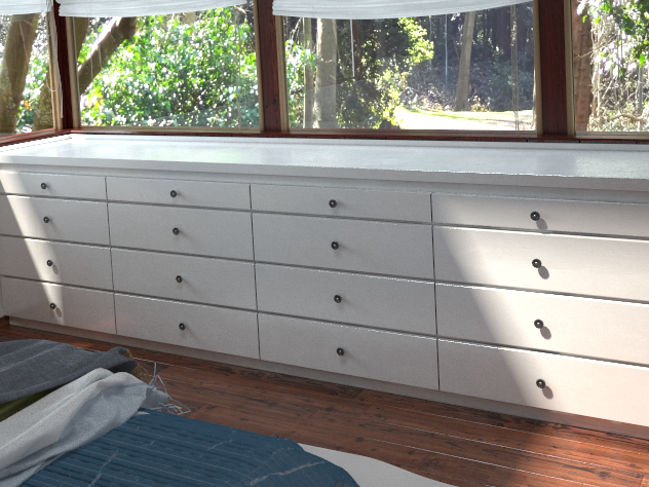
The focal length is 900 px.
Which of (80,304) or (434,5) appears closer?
(434,5)

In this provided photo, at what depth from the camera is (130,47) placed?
15.4 ft

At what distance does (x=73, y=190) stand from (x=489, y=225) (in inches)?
77.7

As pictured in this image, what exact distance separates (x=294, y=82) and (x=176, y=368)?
143cm

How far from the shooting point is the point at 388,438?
3.26m

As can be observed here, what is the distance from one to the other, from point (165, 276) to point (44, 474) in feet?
5.34

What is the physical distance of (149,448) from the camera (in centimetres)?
255

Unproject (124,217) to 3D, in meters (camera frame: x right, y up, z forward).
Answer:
(-0.90, 0.11, 4.02)

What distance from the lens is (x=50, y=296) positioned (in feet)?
14.3

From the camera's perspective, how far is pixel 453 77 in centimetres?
391

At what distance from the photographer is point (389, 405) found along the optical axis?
3523 millimetres

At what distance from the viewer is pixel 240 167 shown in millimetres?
3670

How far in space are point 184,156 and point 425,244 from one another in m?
1.20

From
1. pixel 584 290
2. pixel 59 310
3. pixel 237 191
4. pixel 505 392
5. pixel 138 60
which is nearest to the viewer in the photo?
pixel 584 290

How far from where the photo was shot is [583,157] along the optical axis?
3420 mm

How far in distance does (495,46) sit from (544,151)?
518mm

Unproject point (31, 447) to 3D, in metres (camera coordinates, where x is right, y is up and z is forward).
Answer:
(-0.77, -0.53, 2.42)

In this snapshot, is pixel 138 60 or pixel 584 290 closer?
pixel 584 290

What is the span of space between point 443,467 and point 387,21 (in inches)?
76.2

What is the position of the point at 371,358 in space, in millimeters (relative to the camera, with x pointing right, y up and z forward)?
(175, -430, 3593)

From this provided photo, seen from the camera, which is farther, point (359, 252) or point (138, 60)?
point (138, 60)

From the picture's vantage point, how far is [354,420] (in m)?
3.40

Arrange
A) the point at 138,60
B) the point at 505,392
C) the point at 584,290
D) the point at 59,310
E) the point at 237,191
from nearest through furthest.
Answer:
the point at 584,290 → the point at 505,392 → the point at 237,191 → the point at 59,310 → the point at 138,60
